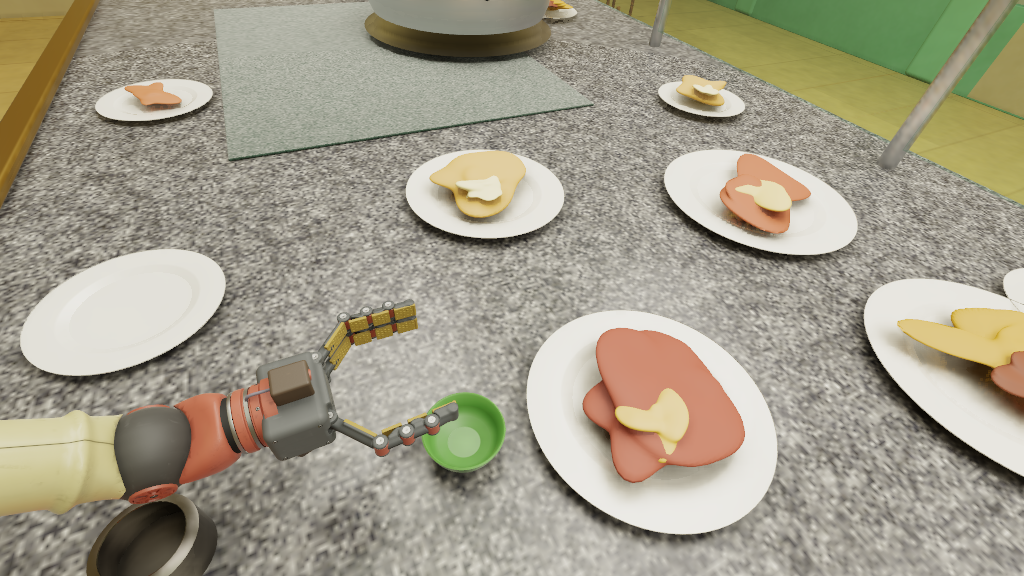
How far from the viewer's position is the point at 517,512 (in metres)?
0.569

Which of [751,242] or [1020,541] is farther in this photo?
[751,242]

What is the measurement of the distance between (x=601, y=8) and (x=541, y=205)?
1841 millimetres

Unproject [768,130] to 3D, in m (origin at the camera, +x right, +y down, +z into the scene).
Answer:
(0.795, -0.488, 1.408)

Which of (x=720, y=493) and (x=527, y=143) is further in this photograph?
(x=527, y=143)

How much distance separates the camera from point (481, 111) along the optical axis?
4.456 ft

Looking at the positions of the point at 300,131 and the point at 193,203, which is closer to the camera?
the point at 193,203

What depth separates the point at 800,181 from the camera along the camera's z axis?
45.54 inches

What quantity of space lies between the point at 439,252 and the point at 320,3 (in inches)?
72.36

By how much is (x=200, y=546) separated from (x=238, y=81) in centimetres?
138.8

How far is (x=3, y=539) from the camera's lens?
1.687 ft

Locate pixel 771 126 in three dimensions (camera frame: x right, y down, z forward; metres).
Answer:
(0.817, -0.508, 1.430)

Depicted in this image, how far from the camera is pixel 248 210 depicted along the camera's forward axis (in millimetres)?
965

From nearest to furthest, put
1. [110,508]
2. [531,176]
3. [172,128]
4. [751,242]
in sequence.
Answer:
1. [110,508]
2. [751,242]
3. [531,176]
4. [172,128]

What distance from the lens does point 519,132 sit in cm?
129.5

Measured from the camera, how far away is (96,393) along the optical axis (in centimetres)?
64.7

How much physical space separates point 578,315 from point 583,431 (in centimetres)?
23.0

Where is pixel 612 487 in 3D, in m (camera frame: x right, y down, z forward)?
(0.128, 0.254, 0.578)

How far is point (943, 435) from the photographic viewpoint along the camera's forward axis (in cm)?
68.4

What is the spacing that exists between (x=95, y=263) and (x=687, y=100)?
161.3cm

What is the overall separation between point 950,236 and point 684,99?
816 mm

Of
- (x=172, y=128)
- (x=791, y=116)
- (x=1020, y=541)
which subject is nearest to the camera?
(x=1020, y=541)

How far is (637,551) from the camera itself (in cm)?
54.6
